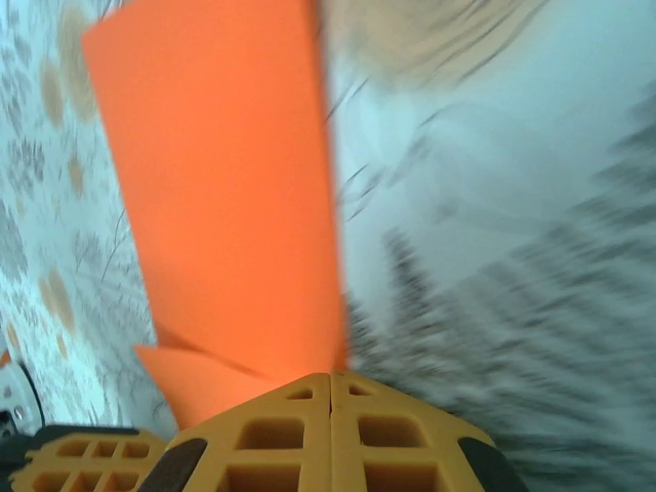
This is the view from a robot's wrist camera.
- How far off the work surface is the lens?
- 6.1cm
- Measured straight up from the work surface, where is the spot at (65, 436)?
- 3.5cm
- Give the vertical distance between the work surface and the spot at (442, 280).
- 0.0cm
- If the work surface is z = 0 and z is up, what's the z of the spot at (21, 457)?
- 4.9cm
